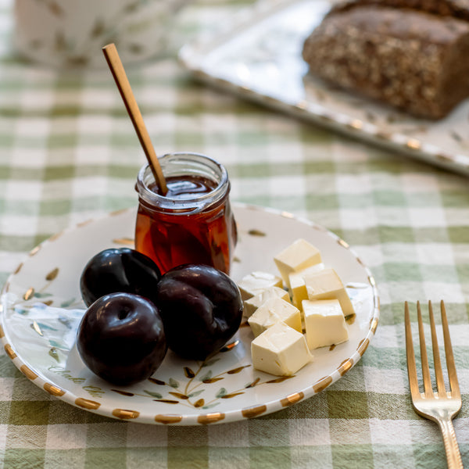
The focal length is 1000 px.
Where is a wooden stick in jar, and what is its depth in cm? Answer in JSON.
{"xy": [134, 112], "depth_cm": 53.2}
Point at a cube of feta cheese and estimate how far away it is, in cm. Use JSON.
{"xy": [280, 351], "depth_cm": 49.1}
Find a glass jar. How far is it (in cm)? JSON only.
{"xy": [185, 213], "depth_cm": 53.6}
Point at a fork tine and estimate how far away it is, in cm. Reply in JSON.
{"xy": [449, 354], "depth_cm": 52.7}
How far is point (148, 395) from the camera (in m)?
0.492
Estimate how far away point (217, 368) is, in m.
0.512
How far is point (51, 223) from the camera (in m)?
0.666
